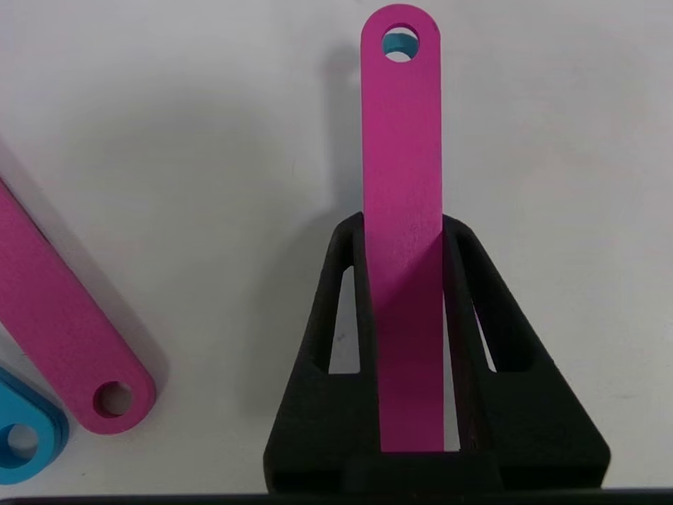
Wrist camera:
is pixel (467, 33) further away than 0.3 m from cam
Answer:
No
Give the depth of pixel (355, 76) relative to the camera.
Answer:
0.148 m
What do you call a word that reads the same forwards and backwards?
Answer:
A palindrome
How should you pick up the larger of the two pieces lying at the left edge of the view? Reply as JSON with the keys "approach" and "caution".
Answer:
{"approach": "Free your fingers first, then line them up across the narrow width of the strip and close on its long sides.", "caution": "Avoid knocking the blue piece lying beside it."}
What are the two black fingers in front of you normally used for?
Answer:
Gripping and holding objects
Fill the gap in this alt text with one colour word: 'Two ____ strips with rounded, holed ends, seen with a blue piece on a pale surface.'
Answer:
Pink
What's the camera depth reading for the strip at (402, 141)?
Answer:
0.109 m
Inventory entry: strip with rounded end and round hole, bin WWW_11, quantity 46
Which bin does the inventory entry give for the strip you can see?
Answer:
The strip is listed under bin WWW_11.
